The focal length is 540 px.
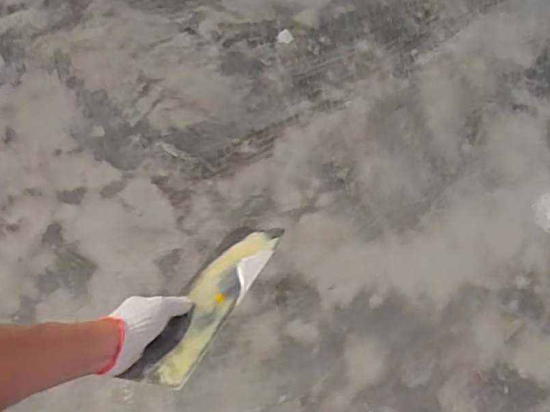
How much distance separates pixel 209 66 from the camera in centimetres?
197.2

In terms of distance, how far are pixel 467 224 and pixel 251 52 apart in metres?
1.016

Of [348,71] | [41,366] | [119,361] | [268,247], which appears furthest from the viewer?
[348,71]

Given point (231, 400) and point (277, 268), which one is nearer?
point (231, 400)

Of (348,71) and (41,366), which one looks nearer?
(41,366)

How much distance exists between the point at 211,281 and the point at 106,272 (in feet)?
2.982

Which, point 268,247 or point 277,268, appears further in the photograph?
point 277,268

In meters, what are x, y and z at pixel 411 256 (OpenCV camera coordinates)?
(0.402, 0.150, 1.580)

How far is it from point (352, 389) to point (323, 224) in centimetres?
49.2

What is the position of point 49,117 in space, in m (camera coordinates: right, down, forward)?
(-0.806, -0.317, 1.947)

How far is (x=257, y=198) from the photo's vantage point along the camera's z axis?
1.727 meters

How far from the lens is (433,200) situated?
167.0 cm

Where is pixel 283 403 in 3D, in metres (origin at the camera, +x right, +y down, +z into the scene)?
(0.023, 0.510, 1.393)

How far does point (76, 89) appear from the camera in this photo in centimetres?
192.3

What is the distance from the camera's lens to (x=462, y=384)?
1.400 m

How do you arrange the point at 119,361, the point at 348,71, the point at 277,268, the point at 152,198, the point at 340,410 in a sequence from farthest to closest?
1. the point at 348,71
2. the point at 152,198
3. the point at 277,268
4. the point at 340,410
5. the point at 119,361

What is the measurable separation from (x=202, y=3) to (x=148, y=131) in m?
0.641

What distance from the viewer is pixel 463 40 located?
200.8 cm

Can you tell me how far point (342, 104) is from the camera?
1.869m

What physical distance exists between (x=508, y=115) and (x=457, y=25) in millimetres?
449

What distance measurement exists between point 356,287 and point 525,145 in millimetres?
756

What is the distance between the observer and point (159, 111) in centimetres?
191.8

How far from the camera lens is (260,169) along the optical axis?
175.9 centimetres
